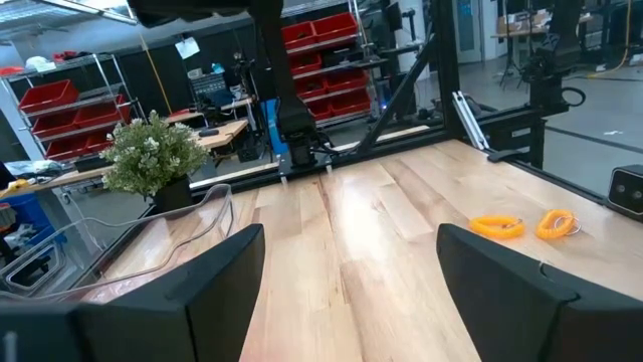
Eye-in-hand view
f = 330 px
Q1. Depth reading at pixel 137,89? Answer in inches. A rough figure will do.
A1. 140 inches.

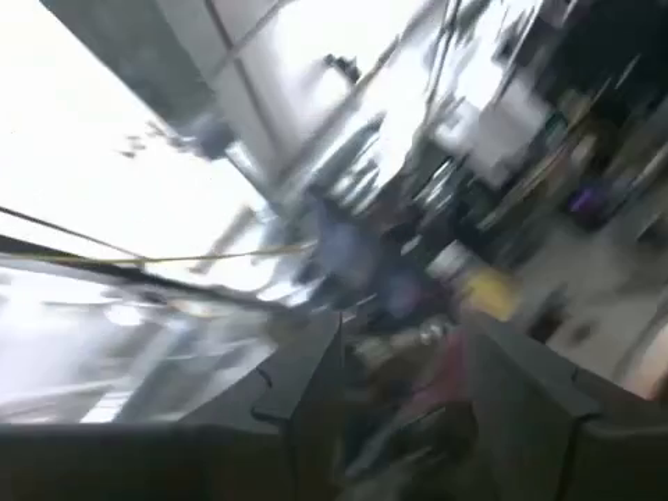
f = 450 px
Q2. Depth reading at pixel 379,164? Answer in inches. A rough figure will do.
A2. 192 inches.

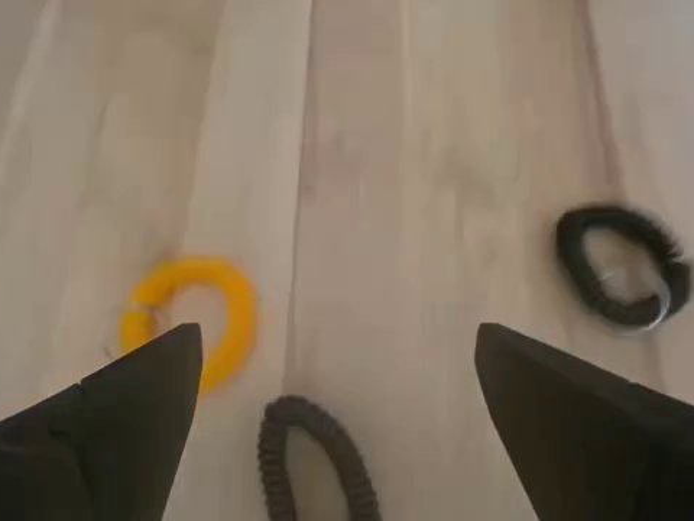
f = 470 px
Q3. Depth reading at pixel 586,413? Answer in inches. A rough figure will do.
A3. 3 inches.

